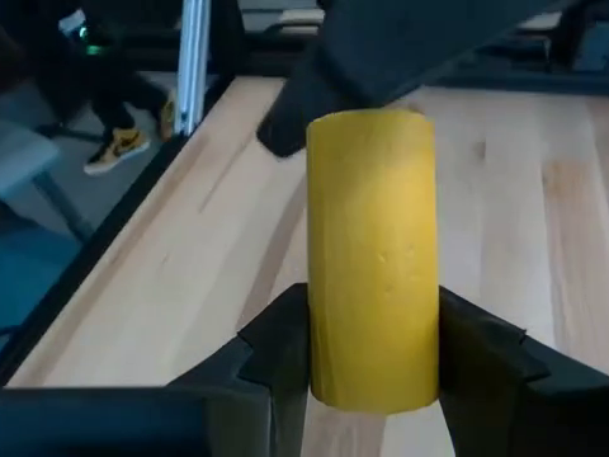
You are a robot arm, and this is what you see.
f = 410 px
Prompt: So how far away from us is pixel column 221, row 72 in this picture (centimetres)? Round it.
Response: 47 cm

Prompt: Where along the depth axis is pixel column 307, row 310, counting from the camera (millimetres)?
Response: 91 mm

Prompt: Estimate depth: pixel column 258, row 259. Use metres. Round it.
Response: 0.30 m

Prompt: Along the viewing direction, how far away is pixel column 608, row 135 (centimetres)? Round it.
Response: 33 cm

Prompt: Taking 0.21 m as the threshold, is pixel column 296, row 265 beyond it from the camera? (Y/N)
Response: Y

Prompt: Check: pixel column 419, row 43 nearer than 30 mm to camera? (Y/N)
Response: N

